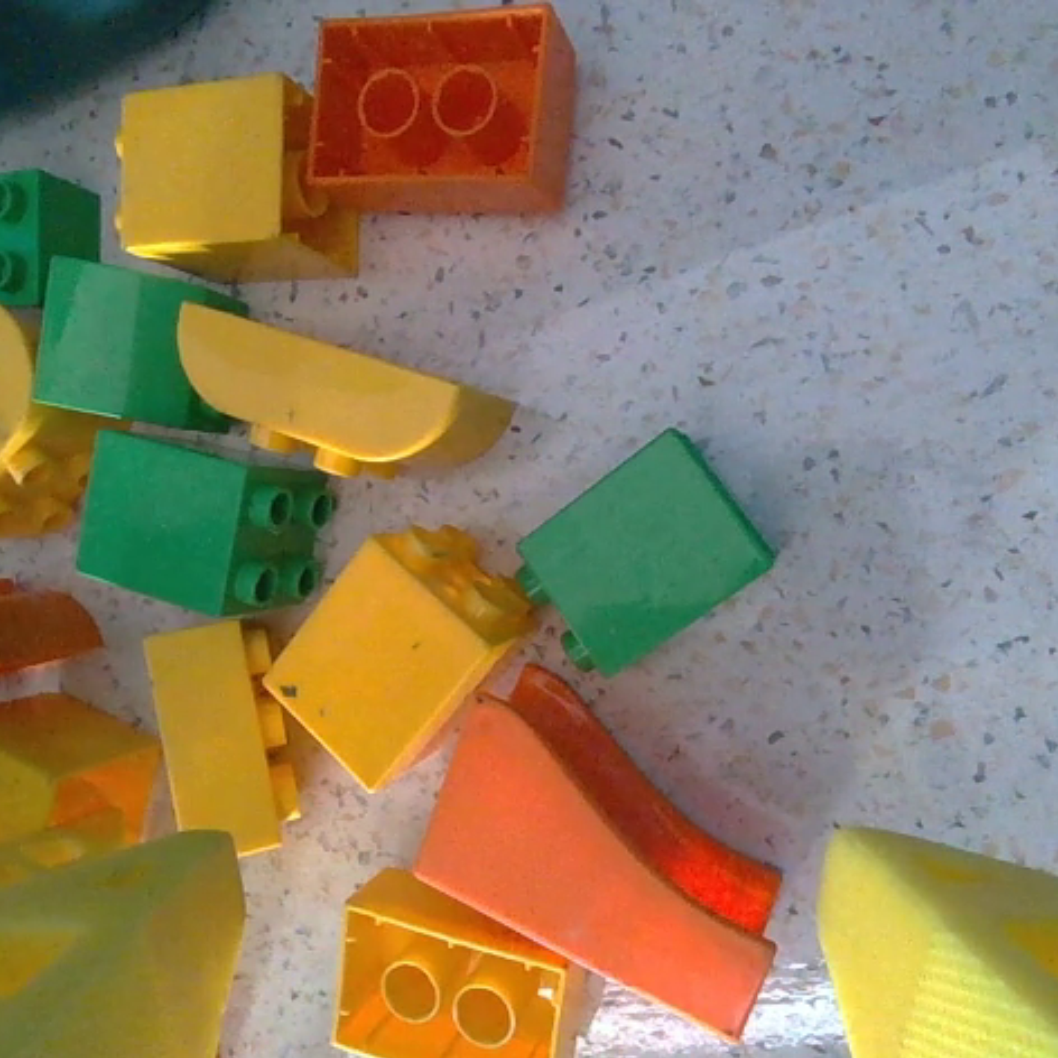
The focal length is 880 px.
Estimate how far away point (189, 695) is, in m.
0.177
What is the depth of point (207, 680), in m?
0.178
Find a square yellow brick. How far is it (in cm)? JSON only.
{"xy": [220, 207], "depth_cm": 17.1}
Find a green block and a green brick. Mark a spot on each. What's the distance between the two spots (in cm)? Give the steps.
Green block: pixel (653, 548), depth ≈ 16.2 cm
Green brick: pixel (5, 223), depth ≈ 20.5 cm
Gap in the image plane ≈ 16.5 cm
Depth gap = 20.5 - 16.2 = 4.3 cm
Distance = sqrt(gap in the image plane^2 + depth gap^2) = sqrt(16.5^2 + 4.3^2) = 17.1 cm
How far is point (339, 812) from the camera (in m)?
0.204
